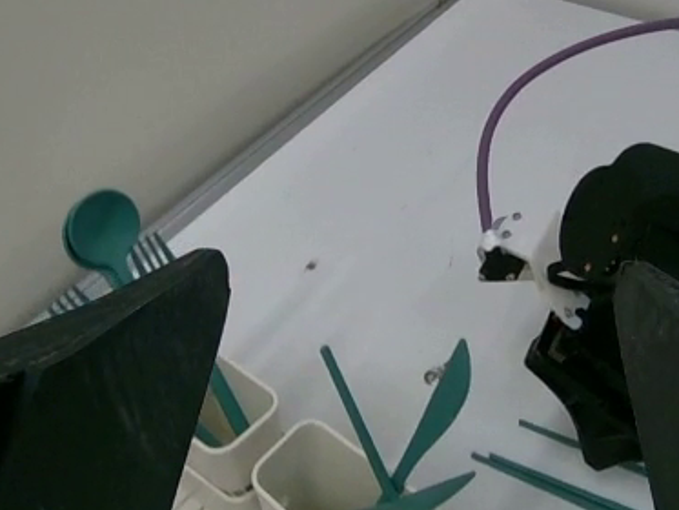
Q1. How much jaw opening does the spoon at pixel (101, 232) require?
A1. 3.9 cm

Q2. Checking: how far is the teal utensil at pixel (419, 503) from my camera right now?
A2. 29.2 cm

